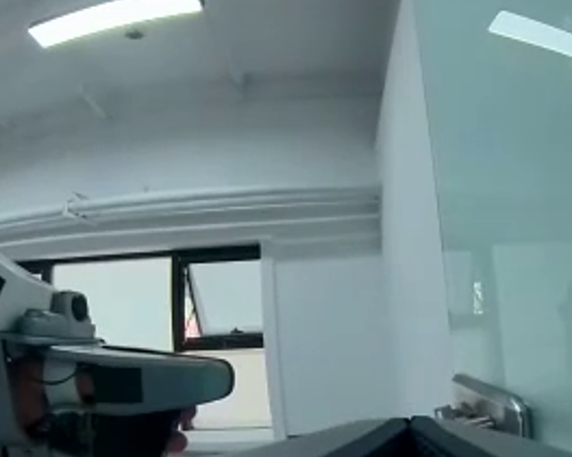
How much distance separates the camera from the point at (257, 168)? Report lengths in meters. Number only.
2.536
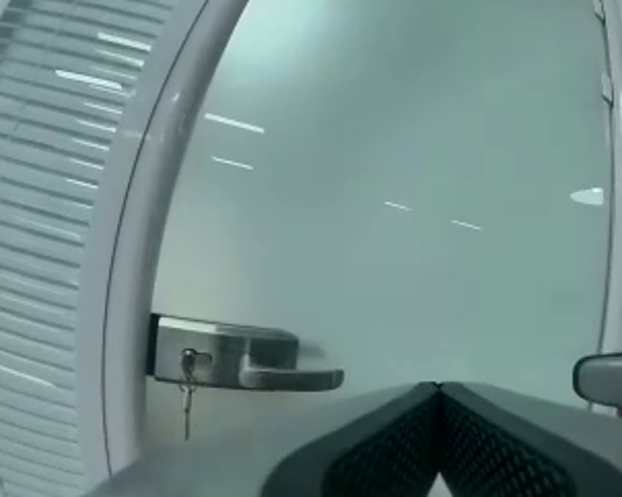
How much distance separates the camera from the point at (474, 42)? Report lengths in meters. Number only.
0.446
